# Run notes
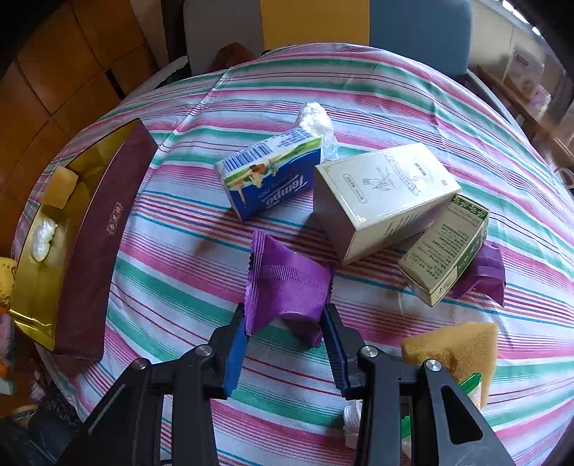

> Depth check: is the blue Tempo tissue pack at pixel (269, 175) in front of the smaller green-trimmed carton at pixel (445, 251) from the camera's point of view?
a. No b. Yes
a
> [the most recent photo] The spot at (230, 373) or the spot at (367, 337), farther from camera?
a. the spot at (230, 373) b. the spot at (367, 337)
b
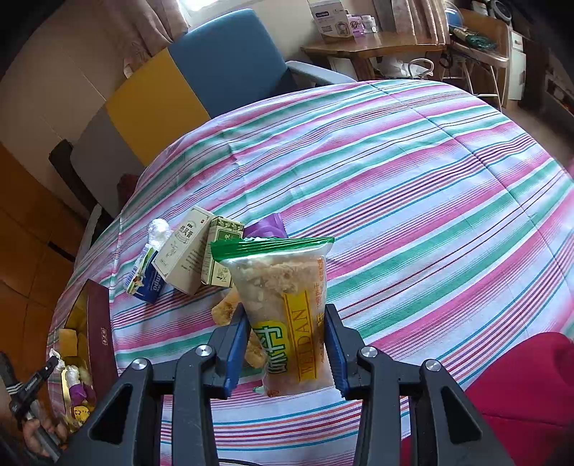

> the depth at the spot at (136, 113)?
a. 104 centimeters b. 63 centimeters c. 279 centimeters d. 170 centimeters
b
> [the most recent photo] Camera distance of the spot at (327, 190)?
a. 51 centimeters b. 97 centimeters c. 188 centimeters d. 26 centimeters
d
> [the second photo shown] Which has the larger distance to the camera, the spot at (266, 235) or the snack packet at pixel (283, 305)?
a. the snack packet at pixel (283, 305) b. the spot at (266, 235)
b
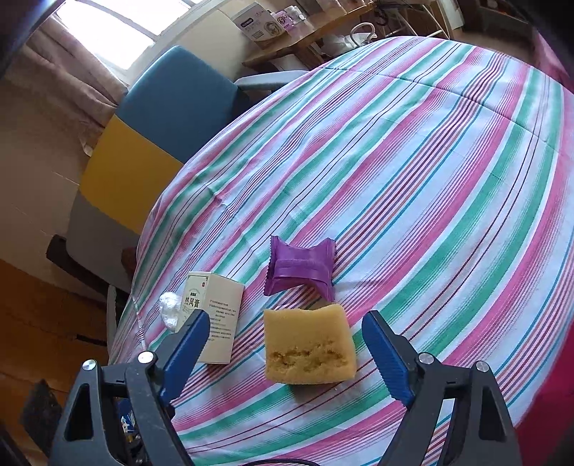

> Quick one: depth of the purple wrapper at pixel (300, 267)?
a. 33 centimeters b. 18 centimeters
b
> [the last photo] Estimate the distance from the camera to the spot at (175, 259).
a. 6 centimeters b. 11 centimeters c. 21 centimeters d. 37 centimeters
d
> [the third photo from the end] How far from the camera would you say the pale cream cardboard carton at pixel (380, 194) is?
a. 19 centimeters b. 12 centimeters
b
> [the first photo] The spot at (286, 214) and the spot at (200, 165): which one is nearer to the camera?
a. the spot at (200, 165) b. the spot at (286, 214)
b
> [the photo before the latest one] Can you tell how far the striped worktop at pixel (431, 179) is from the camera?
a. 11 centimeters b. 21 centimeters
b
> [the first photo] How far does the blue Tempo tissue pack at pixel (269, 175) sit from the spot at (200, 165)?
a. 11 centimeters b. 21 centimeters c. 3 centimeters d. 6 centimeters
a
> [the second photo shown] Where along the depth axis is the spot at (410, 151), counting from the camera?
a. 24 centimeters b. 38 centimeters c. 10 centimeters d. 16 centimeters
a
